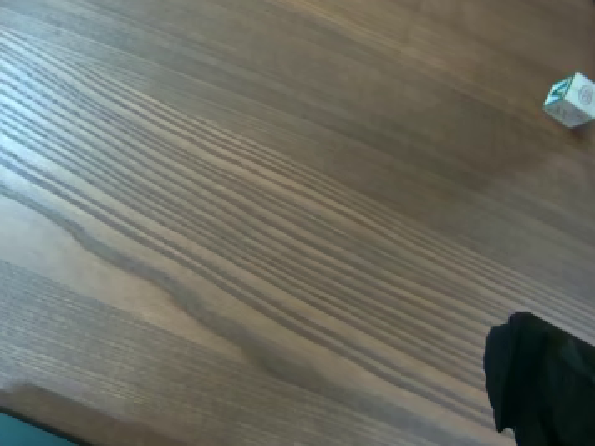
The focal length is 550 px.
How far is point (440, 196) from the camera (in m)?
0.432
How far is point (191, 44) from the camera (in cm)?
43.2
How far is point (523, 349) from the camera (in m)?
0.088
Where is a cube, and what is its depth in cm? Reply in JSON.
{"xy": [572, 101], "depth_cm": 43.6}
